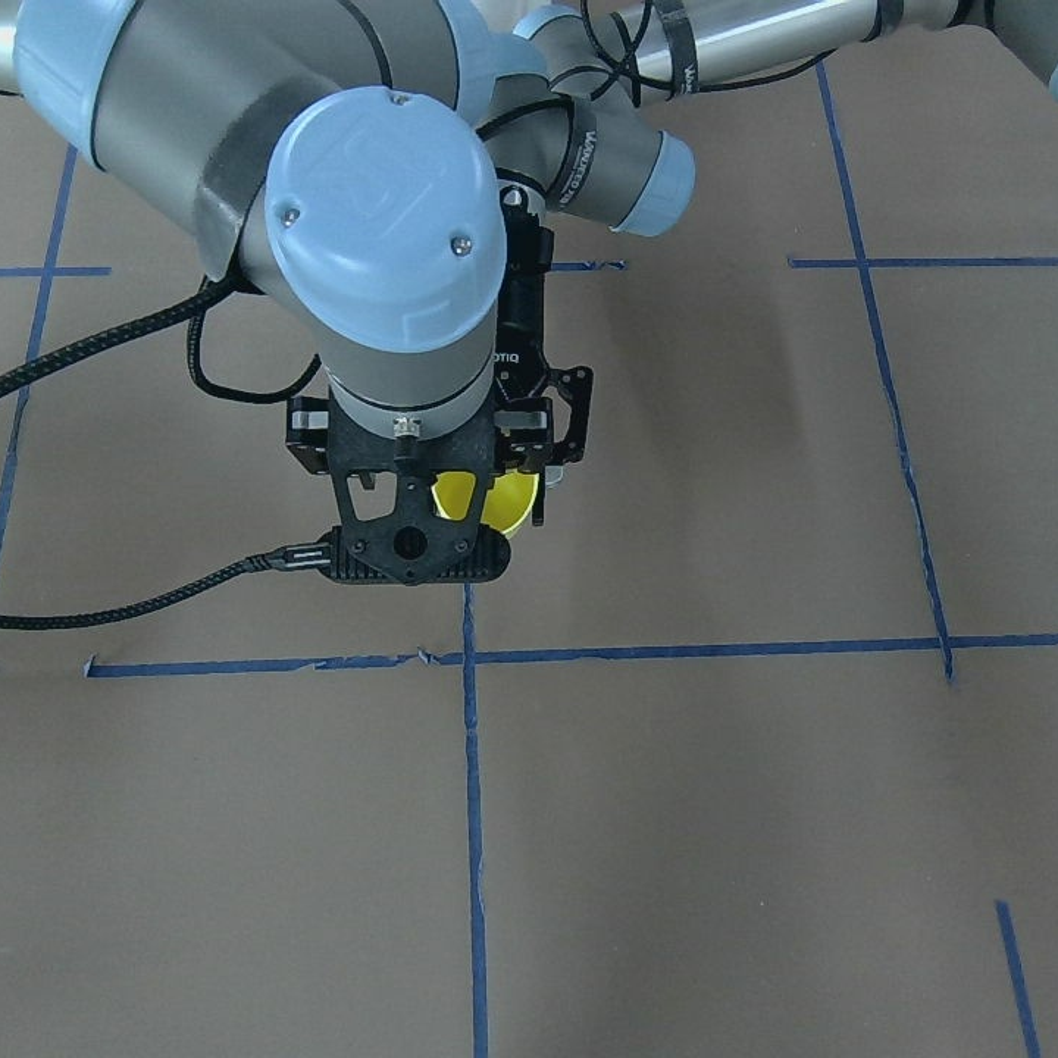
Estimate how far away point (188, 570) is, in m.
0.853
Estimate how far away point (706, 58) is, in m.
0.802
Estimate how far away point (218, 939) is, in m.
0.742
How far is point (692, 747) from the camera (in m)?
0.811
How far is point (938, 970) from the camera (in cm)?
74.6
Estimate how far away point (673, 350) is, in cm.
97.0
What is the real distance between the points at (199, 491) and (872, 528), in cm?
59.2
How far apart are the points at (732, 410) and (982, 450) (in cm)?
23.2
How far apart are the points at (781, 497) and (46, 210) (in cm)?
76.7
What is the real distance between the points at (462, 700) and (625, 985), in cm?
24.4
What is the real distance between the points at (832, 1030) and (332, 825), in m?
0.396
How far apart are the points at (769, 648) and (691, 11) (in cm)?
51.2
